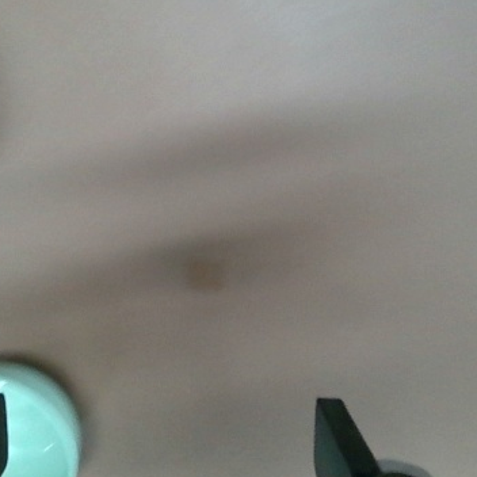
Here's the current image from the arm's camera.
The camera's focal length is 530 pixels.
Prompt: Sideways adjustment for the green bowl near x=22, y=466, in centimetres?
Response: 13.1 centimetres left

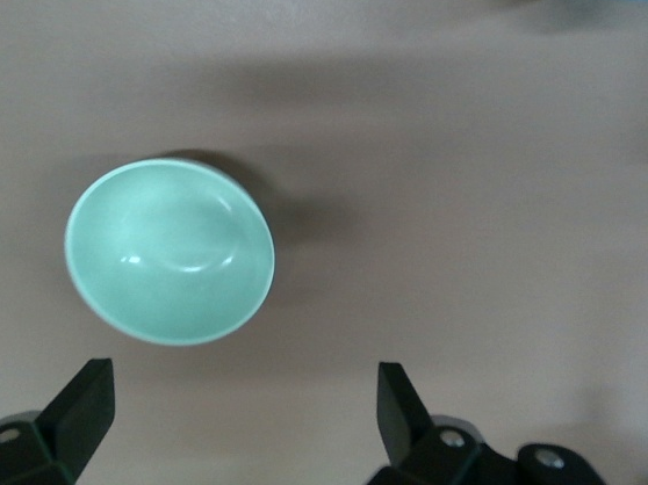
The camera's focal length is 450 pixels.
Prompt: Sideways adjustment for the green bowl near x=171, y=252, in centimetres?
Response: 6.9 centimetres left

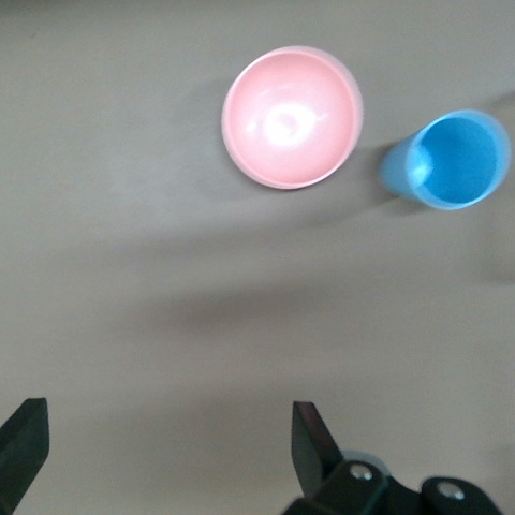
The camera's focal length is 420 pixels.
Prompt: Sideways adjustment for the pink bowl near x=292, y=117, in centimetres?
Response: 11.3 centimetres right

